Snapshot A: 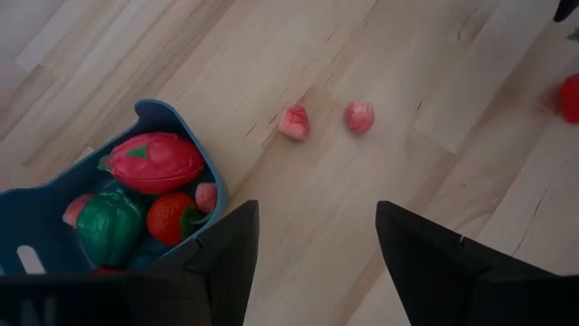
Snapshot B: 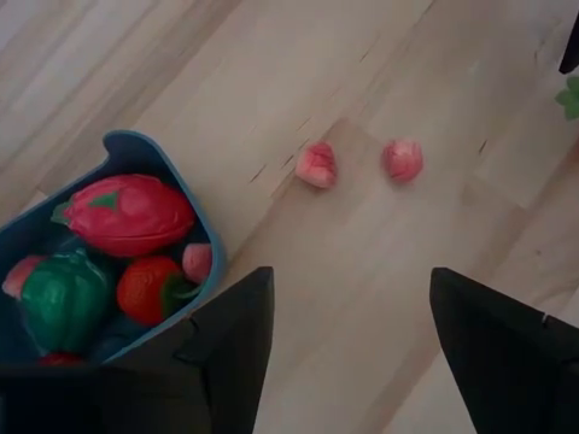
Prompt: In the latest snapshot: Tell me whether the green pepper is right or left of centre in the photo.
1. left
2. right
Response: 1. left

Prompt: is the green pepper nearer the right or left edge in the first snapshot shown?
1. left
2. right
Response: 1. left

